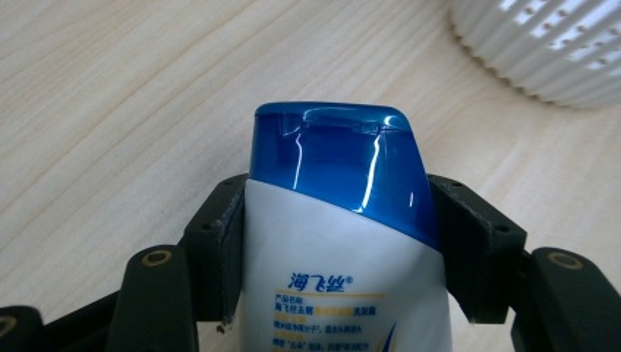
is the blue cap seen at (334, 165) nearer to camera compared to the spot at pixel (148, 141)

Yes

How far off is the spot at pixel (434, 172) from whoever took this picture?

0.139 m

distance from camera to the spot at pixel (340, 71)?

0.148 m

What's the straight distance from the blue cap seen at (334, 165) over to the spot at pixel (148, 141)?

0.100 m

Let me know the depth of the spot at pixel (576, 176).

0.142 m

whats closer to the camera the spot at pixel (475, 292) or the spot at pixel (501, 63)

The spot at pixel (475, 292)

